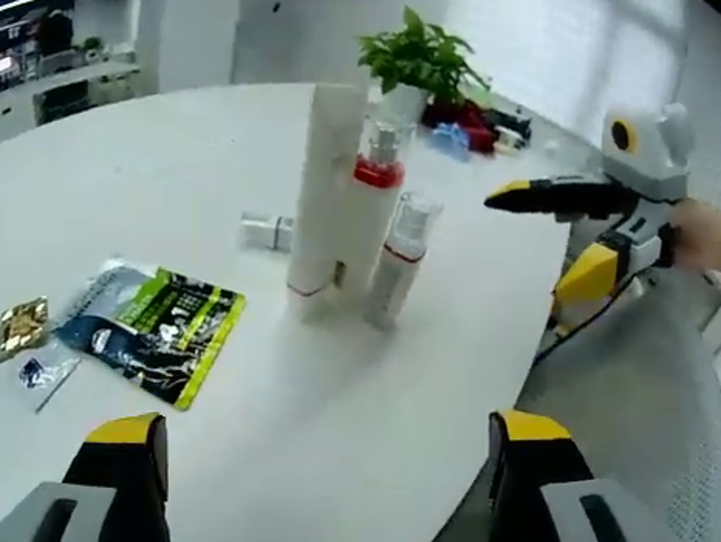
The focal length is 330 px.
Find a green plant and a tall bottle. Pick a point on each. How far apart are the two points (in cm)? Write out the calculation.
Green plant: at (421, 58), depth ≈ 79.5 cm
Tall bottle: at (404, 248), depth ≈ 22.9 cm
Offset in the image plane ≈ 68.9 cm
Depth offset = 79.5 - 22.9 = 56.6 cm
Total distance = sqrt(offset in the image plane^2 + depth offset^2) = sqrt(68.9^2 + 56.6^2) = 89.2 cm
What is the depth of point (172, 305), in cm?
26.2
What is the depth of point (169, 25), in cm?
174.3
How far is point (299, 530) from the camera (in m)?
0.15
